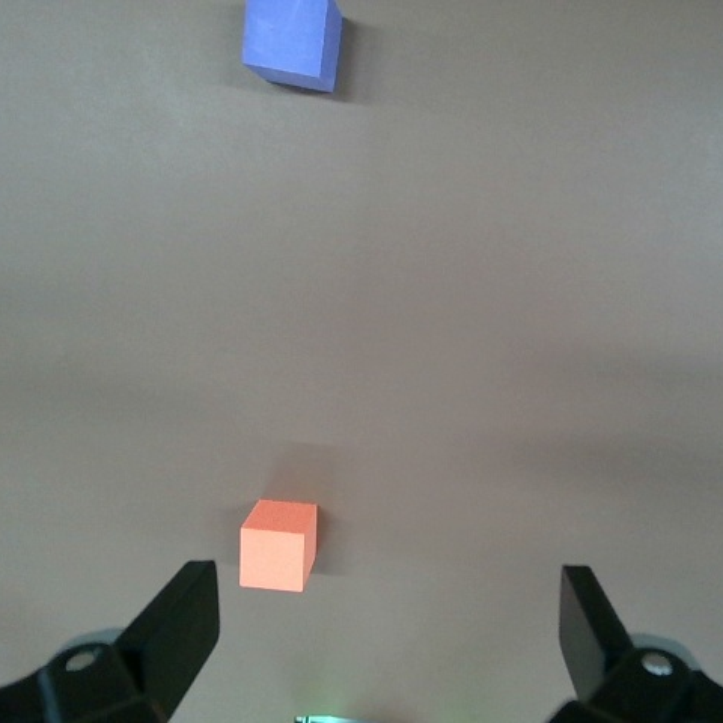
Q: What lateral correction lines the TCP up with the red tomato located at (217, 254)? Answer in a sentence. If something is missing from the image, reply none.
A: none
Q: on the wrist cam picture how far up or down is the purple block located at (291, 41) from where the fingers aim
Tell me briefly. If something is missing from the image, reply none.
A: Estimate: 267 mm up.
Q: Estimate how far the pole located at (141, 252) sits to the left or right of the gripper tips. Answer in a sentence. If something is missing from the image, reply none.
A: none
Q: Find an orange block. Give the pixel, then the depth in millimetres. If something is missing from the image, reply none.
A: (279, 546), 546 mm
